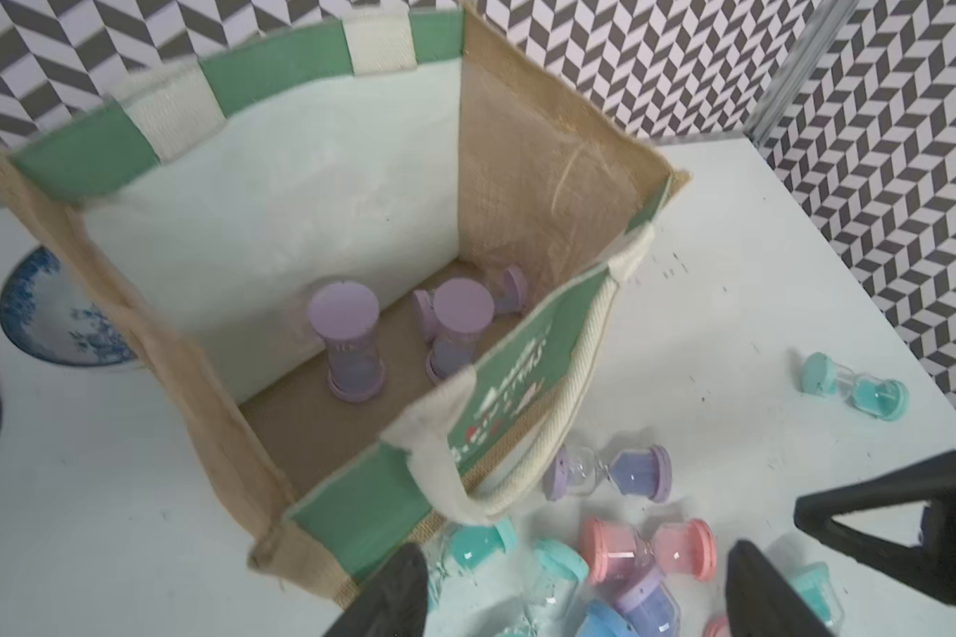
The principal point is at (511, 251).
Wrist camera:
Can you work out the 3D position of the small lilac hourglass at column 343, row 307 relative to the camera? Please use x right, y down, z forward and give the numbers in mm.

(-135, 21, 324)

